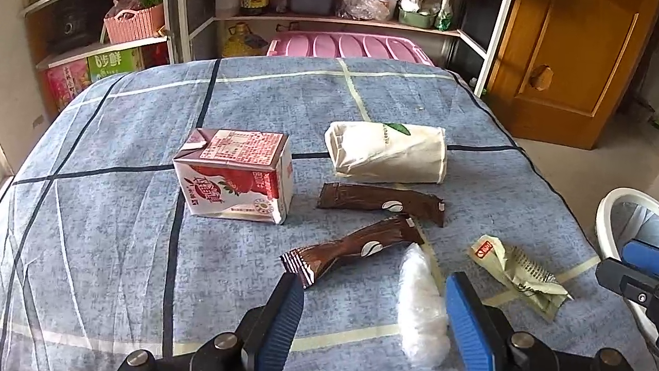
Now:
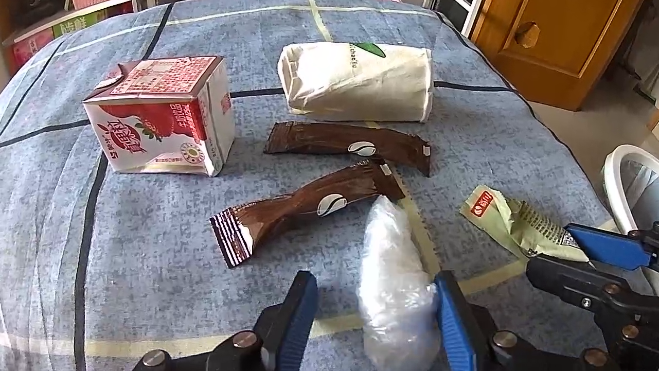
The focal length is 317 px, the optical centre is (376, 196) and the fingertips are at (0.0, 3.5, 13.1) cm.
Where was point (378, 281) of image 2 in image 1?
[411, 301]
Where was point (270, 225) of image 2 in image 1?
[327, 263]
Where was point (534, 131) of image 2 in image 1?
[532, 185]
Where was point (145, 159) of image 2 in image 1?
[222, 208]
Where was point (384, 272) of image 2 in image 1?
[416, 295]
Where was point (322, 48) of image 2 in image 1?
[361, 126]
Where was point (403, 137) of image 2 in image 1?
[423, 197]
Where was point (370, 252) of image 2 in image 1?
[405, 281]
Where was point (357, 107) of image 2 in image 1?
[388, 173]
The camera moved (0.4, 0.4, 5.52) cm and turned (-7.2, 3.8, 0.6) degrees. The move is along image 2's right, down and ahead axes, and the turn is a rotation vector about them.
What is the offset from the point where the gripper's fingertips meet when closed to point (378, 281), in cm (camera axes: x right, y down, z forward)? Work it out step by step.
Same point in image 1: (411, 301)
Lens distortion: too large to triangulate
Estimated depth ~ 11.0 cm
Right of the camera = (x - centre x) * depth / focal length = (378 - 376) * 11.0 / 317 = 0.1 cm
Down from the camera = (y - centre y) * depth / focal length = (281 - 196) * 11.0 / 317 = 2.9 cm
From the fingertips = (right, down, depth) - fingertips = (0.1, 2.9, 11.0) - (0.0, 3.5, 13.1) = (0.1, -0.6, -2.1) cm
Between the fingers? yes
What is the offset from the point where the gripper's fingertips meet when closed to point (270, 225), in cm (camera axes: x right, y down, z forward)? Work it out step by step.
Same point in image 1: (327, 263)
Lens distortion: small
Without the rotation = (327, 263) rotated by (7.2, -3.8, -0.6) degrees = (307, 223)
Disparity in x = 307 - 270 = 37 px
Pixels from centre = 307 - 376 = -69 px
Depth = (focal length * move right - pixels from centre * move ahead) / disparity = (317 * 0.4 - (-69) * 5.52) / 37 = (126.8 - (-380.88)) / 37 = 507.68 / 37 = 13.7 cm
Right of the camera ~ -4.8 cm
Down from the camera ~ 1.3 cm
From the fingertips = (right, down, depth) - fingertips = (-4.8, 1.3, 13.7) - (0.0, 3.5, 13.1) = (-4.8, -2.2, 0.6) cm
Between the fingers? no
